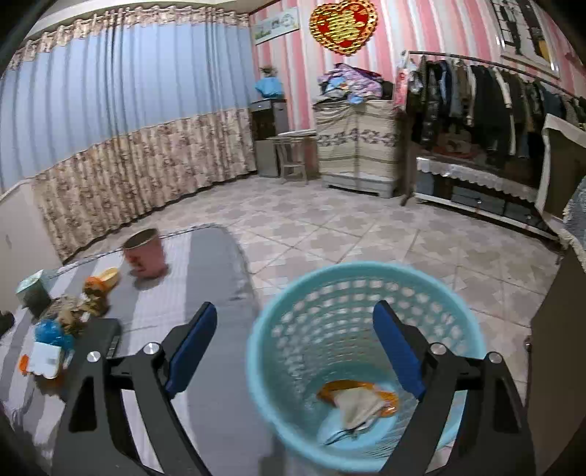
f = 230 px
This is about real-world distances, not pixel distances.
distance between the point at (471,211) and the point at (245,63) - 10.3 ft
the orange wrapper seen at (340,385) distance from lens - 1.1 ft
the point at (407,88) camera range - 4.1 ft
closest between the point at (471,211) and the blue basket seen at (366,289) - the blue basket seen at (366,289)
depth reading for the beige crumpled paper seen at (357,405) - 1.0 ft
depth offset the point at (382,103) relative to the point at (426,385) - 4.6 ft
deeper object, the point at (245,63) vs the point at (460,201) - the point at (245,63)
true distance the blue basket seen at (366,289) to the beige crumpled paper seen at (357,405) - 0.7 ft
